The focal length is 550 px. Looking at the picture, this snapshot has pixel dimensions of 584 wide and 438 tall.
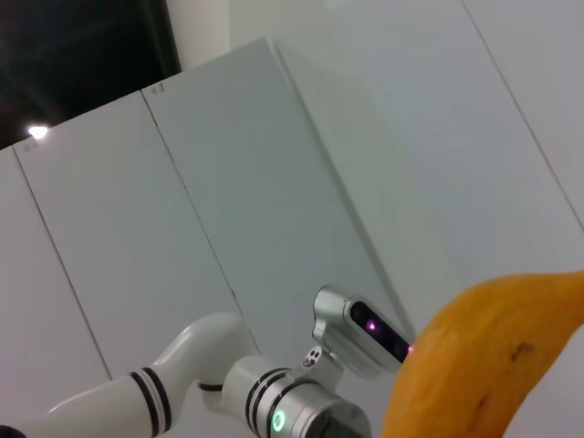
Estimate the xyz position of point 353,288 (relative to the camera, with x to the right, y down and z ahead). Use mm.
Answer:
(137, 169, 1365)

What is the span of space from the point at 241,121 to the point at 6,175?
0.62 metres

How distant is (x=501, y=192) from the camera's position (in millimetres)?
673

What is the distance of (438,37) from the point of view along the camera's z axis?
2.157ft

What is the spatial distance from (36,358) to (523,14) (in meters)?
1.34

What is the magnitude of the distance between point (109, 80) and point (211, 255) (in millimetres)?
2576

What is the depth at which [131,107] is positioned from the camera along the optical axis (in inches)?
56.33

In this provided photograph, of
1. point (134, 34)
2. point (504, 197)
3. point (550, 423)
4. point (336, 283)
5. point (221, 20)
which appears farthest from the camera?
point (134, 34)

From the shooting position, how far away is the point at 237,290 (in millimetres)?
1388

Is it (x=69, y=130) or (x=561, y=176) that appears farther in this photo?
(x=69, y=130)

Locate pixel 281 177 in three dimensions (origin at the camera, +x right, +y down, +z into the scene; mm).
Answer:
(-42, -110, 1397)

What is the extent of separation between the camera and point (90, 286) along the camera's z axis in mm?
1407

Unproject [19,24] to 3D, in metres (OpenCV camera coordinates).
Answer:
(-1.455, -1.028, 2.911)

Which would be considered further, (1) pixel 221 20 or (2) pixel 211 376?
(1) pixel 221 20

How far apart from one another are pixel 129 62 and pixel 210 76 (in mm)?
2303

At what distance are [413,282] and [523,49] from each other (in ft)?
2.24

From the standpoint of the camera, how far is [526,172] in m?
0.61

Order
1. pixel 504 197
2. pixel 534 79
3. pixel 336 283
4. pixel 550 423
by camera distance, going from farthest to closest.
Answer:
pixel 336 283 → pixel 550 423 → pixel 504 197 → pixel 534 79

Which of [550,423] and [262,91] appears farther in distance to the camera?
[262,91]

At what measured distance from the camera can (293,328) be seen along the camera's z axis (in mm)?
1373

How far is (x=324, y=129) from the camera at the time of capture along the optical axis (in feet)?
4.27

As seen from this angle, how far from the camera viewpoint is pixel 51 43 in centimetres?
311.9

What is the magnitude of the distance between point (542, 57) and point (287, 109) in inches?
36.99
